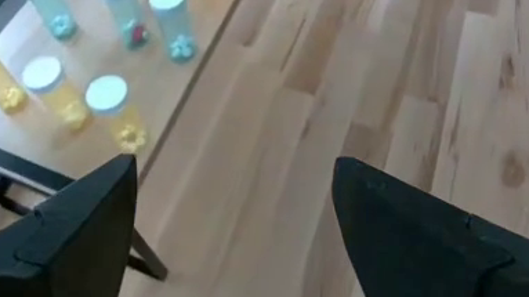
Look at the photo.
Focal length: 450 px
Which way should the camera turn, left or right, for the white cap at pixel <107, 90> to leave the frame before whatever is at the centre of the current view does?
right
Which way should I slide the picture under the crop box to centre the white cap at pixel <107, 90>, right or left?
right
